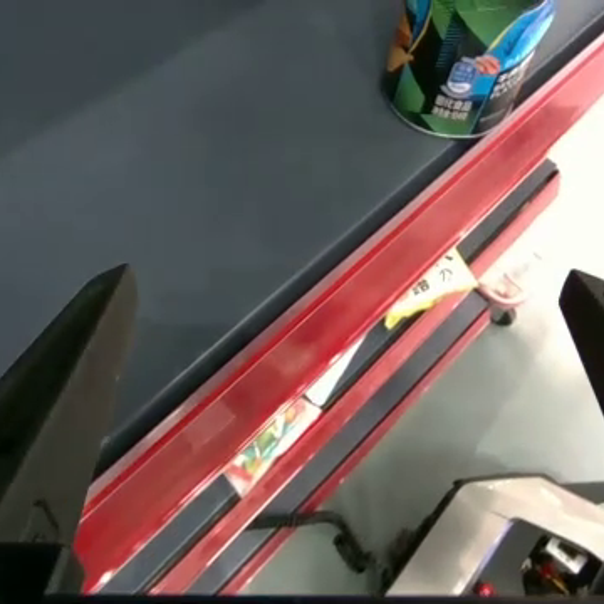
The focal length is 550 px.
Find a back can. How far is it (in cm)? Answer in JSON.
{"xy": [467, 41], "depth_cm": 22.4}
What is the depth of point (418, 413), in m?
1.139
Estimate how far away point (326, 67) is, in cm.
28.0
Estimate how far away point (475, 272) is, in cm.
73.2
